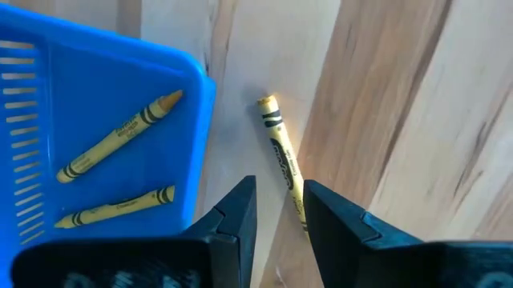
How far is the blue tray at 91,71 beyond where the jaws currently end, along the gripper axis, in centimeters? Something like 3.9 centimeters.
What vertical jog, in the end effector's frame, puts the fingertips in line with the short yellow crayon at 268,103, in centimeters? You'd move 3.1 centimeters up.
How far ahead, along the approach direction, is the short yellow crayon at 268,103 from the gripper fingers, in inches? The short yellow crayon at 268,103: 1.0 inches.
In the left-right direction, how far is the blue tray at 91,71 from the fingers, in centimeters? I'd say 9.7 centimeters to the left.
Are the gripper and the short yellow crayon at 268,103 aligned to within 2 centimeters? No.
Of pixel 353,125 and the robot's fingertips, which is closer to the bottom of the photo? The robot's fingertips are closer to the bottom edge than pixel 353,125.
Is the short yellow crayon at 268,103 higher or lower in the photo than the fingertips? The short yellow crayon at 268,103 is higher in the photo.
